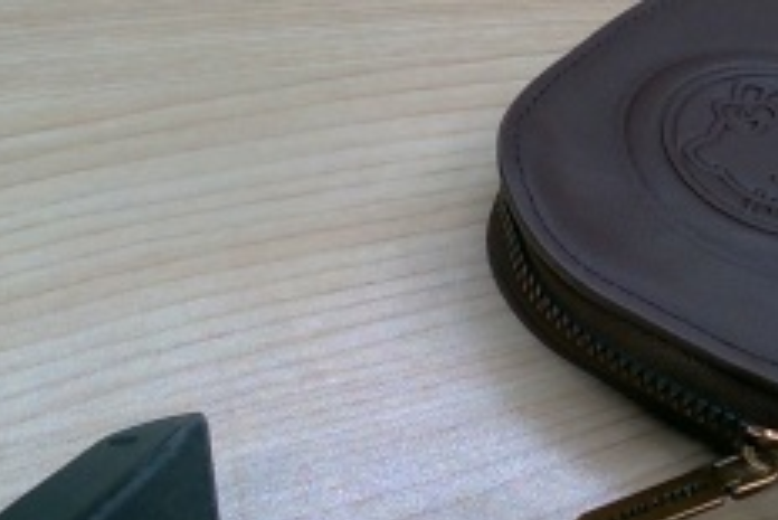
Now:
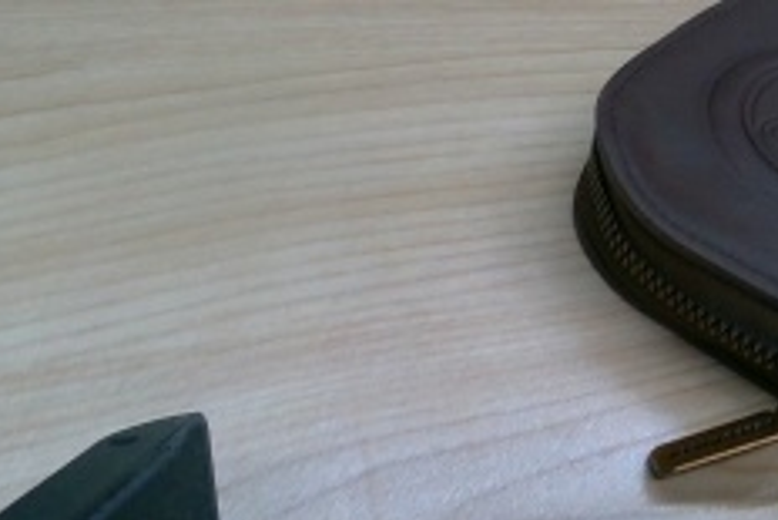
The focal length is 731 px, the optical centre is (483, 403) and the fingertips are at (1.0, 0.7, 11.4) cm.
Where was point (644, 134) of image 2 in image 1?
[552, 164]
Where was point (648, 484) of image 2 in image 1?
out of view
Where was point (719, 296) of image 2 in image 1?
[640, 346]
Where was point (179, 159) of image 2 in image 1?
[43, 208]
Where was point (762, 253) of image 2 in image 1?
[685, 297]
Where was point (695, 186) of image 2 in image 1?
[610, 222]
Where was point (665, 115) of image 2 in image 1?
[576, 140]
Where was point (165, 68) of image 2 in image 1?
[29, 102]
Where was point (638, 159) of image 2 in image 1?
[546, 194]
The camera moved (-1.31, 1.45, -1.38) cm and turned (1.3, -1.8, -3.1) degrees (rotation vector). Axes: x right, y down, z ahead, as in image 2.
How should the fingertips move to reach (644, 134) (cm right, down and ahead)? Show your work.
In image 1: (552, 164)
Lens distortion: small
Corrected for the turn = (552, 164) rotated by (-1.3, 1.8, 3.1) degrees = (587, 186)
Shift in x = 587 - 644 = -57 px
Pixels from centre = 587 - 483 = 104 px
Depth = (focal length · move right - pixels from centre · move ahead) / shift = (731 · (-1.31) - 104 · (-1.38)) / (-57) = (-957.61 - (-143.52)) / (-57) = -814.09 / (-57) = 14.3 cm
Right of the camera = (x - centre x) · depth / focal length = (644 - 483) · 14.3 / 731 = 3.1 cm
Down from the camera = (y - centre y) · depth / focal length = (134 - 403) · 14.3 / 731 = -5.3 cm
Offset = (right, down, depth) - fingertips = (3.1, -5.3, 14.3) - (1.0, 0.7, 11.4) = (2.1, -6.0, 2.9) cm
Is that point where the fingertips would close? no
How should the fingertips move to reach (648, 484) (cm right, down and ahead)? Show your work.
In image 1: out of view, so can't triangulate
Estimated depth ≈ 13.1 cm
Right of the camera = (x - centre x) · depth / focal length = (648 - 483) · 13.1 / 731 = 3.0 cm
Down from the camera = (y - centre y) · depth / focal length = (484 - 403) · 13.1 / 731 = 1.5 cm
Offset = (right, down, depth) - fingertips = (3.0, 1.5, 13.1) - (1.0, 0.7, 11.4) = (2.0, 0.8, 1.7) cm
Is that point where the fingertips would close? maybe
